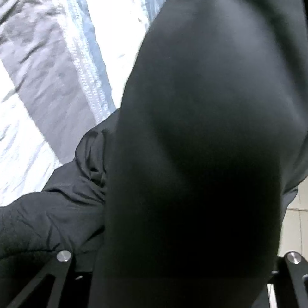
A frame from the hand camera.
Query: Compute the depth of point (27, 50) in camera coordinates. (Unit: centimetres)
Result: 22.9
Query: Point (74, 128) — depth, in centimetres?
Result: 39.1
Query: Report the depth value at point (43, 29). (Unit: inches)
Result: 9.5
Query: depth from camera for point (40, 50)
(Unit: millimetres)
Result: 254
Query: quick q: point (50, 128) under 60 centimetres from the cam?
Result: Yes.
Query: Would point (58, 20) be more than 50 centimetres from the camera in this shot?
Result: No.
